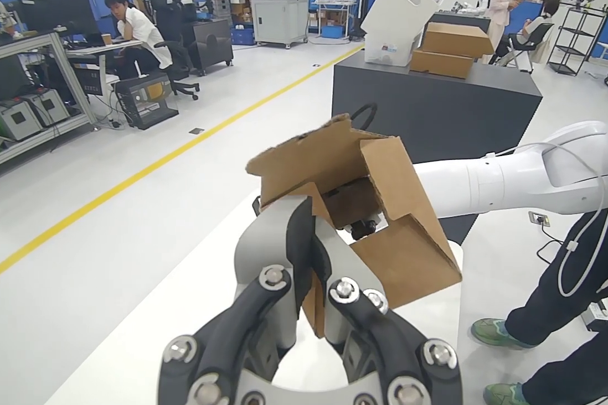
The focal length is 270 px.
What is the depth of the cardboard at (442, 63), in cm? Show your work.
Actual span ~ 20.9 cm
Edge pixels: (412, 59), (470, 68)
Span in the image = sqrt((470 - 412)**2 + (68 - 59)**2) = 59 px
Distance from the camera = focal length * actual span / span in the image = 270 * 20.9 / 59 = 95.6 cm
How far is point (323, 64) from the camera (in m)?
4.460
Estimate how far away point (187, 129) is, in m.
2.632
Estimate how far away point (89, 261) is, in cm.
143.8
